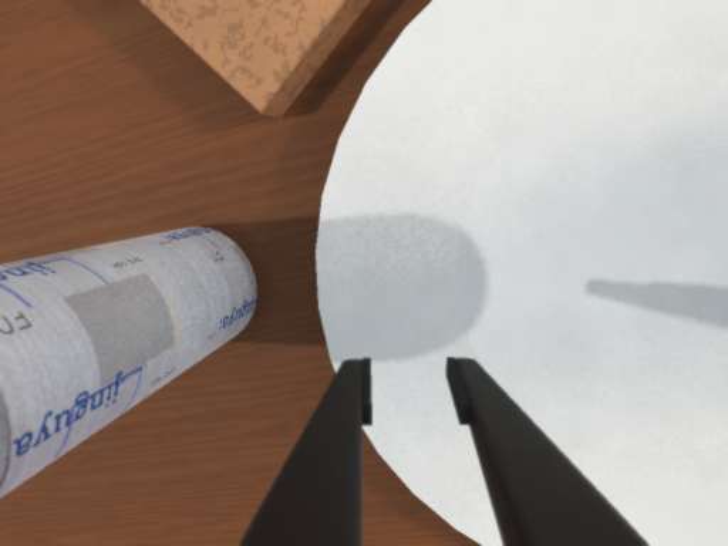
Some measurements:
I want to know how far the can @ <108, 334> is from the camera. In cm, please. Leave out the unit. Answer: 13.6
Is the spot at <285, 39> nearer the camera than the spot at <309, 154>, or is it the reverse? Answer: spot at <285, 39>
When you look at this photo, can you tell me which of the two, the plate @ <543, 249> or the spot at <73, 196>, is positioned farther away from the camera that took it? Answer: spot at <73, 196>
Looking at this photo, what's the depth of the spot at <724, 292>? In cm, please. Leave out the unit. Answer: 18.8
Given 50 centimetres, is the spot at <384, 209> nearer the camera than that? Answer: Yep.
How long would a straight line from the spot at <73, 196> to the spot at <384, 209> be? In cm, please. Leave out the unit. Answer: 14.8
